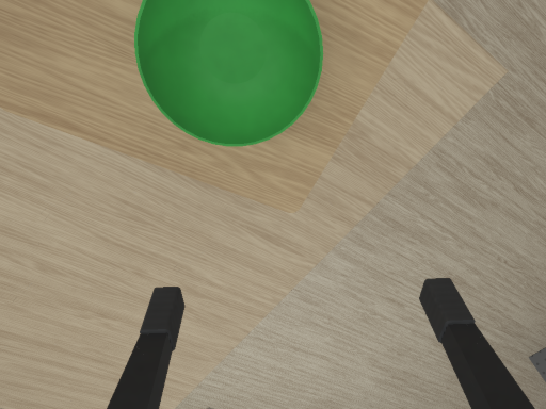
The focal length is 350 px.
What's the distance from my viewpoint to the bowl at (229, 65) in millimetres?
402 millimeters
What's the distance from my viewpoint to the surface at (212, 327) in millimetres?
676 millimeters
What's the distance from my viewpoint to the surface at (452, 260) in millimetres?
1600 millimeters
